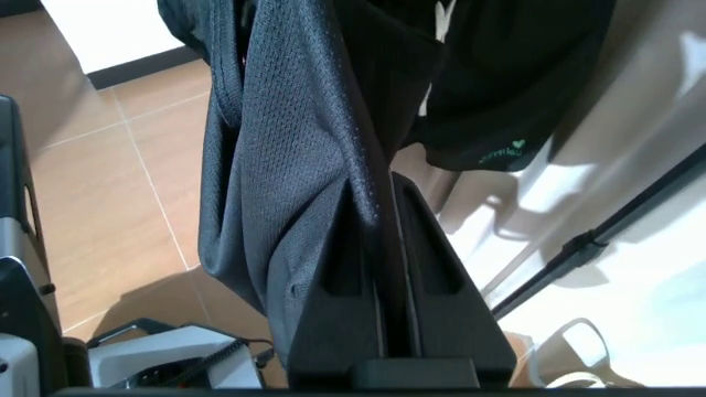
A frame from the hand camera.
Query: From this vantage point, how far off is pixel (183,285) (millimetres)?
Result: 1169 mm
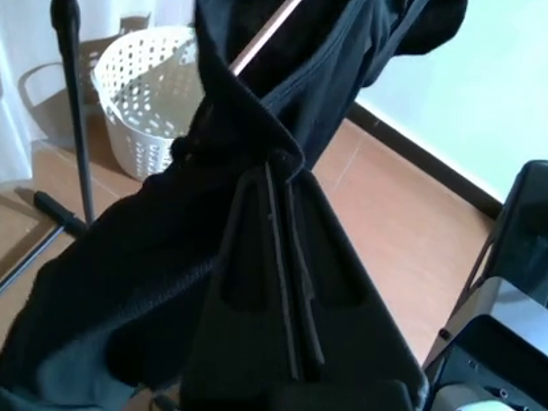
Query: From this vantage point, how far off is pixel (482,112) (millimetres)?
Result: 1466 mm
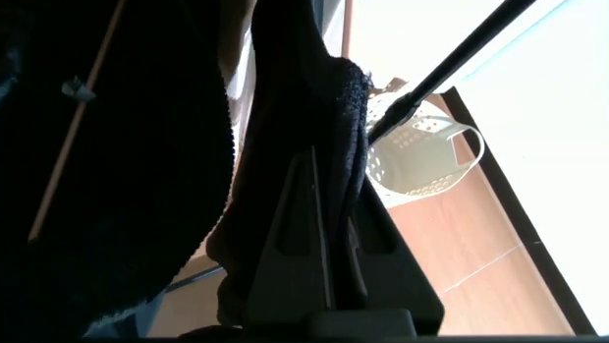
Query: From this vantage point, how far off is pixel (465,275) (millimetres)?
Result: 1328 mm
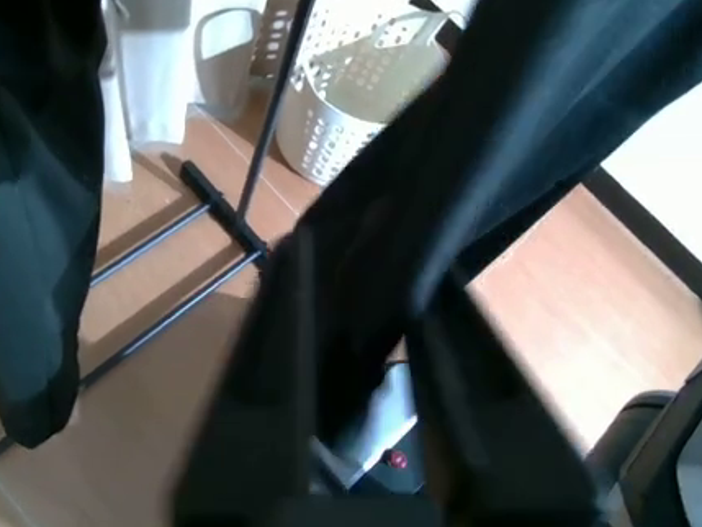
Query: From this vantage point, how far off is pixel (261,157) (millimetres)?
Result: 985 mm
